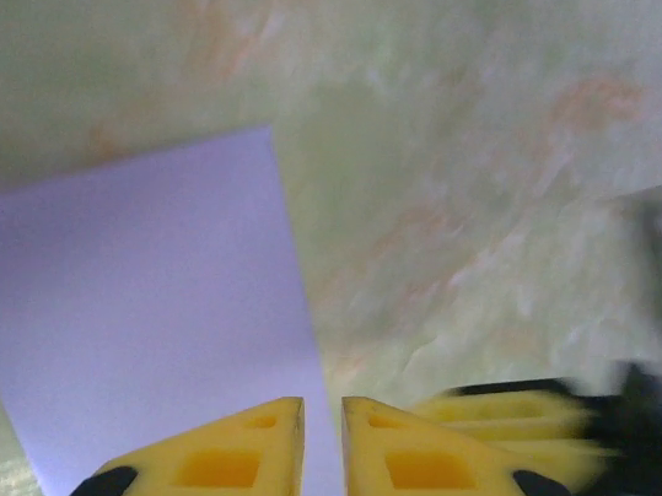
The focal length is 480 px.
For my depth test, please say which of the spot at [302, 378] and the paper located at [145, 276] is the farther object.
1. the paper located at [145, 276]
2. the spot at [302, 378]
2
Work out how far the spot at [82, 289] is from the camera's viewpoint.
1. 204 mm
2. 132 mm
2
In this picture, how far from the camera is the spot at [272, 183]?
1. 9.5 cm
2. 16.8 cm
2
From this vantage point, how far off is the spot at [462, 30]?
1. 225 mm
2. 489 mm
1
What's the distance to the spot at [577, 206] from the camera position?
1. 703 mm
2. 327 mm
2
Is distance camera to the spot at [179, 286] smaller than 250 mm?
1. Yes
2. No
1
